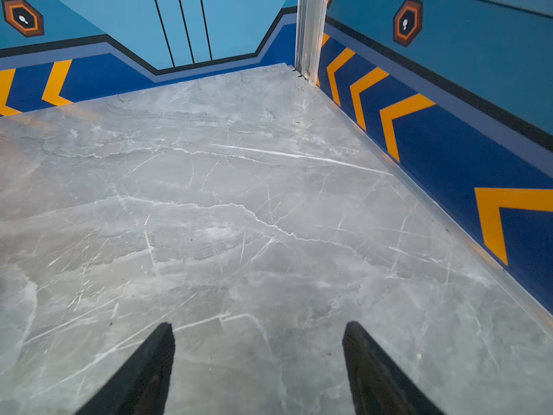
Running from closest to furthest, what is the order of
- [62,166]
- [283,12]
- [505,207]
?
[505,207] < [62,166] < [283,12]

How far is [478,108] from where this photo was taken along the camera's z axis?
0.248 m

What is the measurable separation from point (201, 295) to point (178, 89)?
14.18 inches

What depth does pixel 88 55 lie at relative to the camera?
366 mm

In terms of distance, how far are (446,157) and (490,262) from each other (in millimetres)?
118

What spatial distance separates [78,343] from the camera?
0.552 ft

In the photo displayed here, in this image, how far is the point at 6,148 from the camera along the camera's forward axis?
30.3 cm

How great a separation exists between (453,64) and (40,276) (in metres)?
0.452

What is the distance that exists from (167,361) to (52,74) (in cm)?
51.1

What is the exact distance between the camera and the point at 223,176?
0.902 ft

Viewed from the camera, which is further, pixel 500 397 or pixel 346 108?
pixel 346 108

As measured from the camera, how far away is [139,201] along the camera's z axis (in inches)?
9.83

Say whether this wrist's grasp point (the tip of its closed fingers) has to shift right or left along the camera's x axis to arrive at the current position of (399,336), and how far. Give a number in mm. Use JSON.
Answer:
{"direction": "right", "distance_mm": 96}

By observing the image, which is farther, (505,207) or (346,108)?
(346,108)

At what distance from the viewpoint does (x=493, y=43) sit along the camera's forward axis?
0.222 metres

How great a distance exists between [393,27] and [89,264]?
43.5cm

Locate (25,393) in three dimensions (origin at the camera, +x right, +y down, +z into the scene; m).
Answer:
(-0.170, 0.118, 0.150)

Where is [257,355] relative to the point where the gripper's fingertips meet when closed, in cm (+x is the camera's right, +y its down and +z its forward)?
(-0.7, 5.1, 7.3)

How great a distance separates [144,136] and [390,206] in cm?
32.8

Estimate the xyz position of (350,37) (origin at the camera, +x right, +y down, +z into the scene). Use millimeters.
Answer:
(120, -262, 383)

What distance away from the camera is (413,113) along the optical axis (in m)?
0.316

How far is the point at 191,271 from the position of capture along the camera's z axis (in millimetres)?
204

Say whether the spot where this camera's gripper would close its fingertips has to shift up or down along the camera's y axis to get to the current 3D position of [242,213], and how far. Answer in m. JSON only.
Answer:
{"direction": "up", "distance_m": 0.042}

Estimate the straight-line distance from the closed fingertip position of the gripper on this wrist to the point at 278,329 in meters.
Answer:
0.093

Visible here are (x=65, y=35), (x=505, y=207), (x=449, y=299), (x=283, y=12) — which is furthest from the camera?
(x=283, y=12)

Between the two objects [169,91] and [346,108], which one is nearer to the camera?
[169,91]

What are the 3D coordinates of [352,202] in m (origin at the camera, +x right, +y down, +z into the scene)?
(0.079, -0.006, 0.255)
